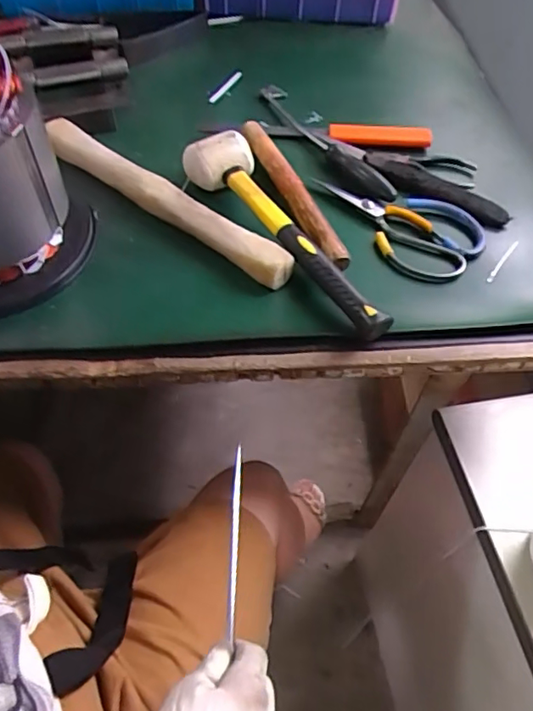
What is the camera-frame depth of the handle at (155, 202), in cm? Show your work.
Edges: (46, 124), (289, 276)
Actual span across the view ≈ 29.3 cm
Apparent span = √((289 - 46)² + (276 - 124)²) = 287 px
Focal length ≈ 570 px
Distance from the camera = focal length · actual span / apparent span = 570 · 29.3 / 287 = 58.2 cm
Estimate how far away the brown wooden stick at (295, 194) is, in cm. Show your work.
Edges: (246, 121), (344, 269)
Actual span across the view ≈ 18.8 cm
Apparent span = √((344 - 246)² + (269 - 121)²) = 178 px
Distance from the camera = focal length · actual span / apparent span = 570 · 18.8 / 178 = 60.2 cm
